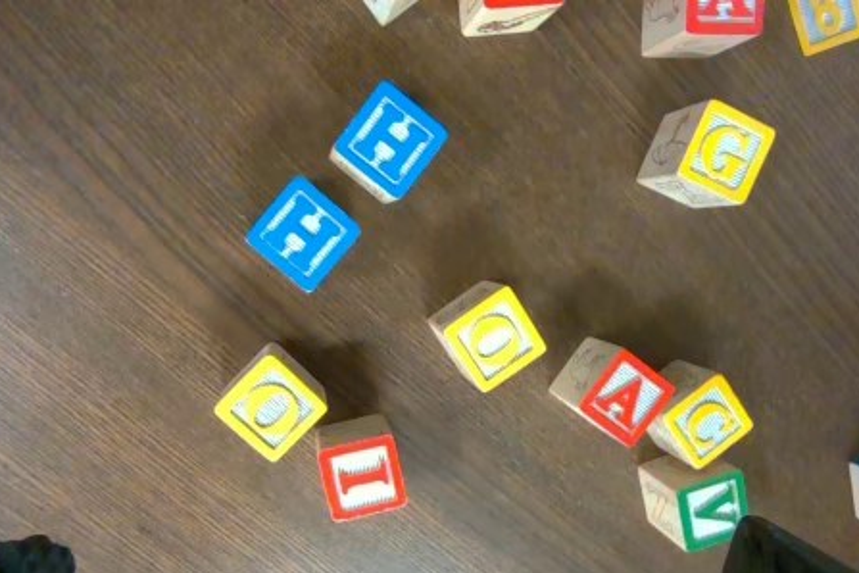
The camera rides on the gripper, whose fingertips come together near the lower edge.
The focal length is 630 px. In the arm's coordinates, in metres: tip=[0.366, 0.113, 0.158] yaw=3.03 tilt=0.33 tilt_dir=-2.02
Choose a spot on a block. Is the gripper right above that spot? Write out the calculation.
Block: at (273, 402)
Where the gripper would land: (330, 371)
Offset right in the picture ≈ -0.023 m
Offset up in the picture ≈ -0.006 m
Picture right, in the arm's axes = (cos(yaw), sin(yaw)) = (cos(3.03), sin(3.03)) = (-0.994, 0.111)
Picture up, in the arm's axes = (-sin(yaw), cos(yaw)) = (-0.111, -0.994)
Move = offset right × picture right + offset up × picture up = -0.023 × (-0.994, 0.111) + (-0.006) × (-0.111, -0.994) = (0.024, 0.003) m
New position = tip + move = (0.366, 0.113) + (0.024, 0.003) = (0.390, 0.116) m
Length of the move = √(0.024² + 0.003²) = 0.024 m
Lined up (within 0.02 m)? 0.024 ≥ 0.02, so no
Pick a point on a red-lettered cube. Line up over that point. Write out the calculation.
Red-lettered cube: at (360, 458)
Where the gripper would land: (330, 371)
Offset right in the picture ≈ 0.010 m
Offset up in the picture ≈ -0.028 m
Picture right, in the arm's axes = (cos(yaw), sin(yaw)) = (cos(3.03), sin(3.03)) = (-0.994, 0.111)
Picture up, in the arm's axes = (-sin(yaw), cos(yaw)) = (-0.111, -0.994)
Move = offset right × picture right + offset up × picture up = 0.010 × (-0.994, 0.111) + (-0.028) × (-0.111, -0.994) = (-0.007, 0.029) m
New position = tip + move = (0.366, 0.113) + (-0.007, 0.029) = (0.359, 0.142) m
Length of the move = √((-0.007)² + 0.029²) = 0.030 m
Lined up before moving (within 0.02 m)? 0.030 ≥ 0.02, so no
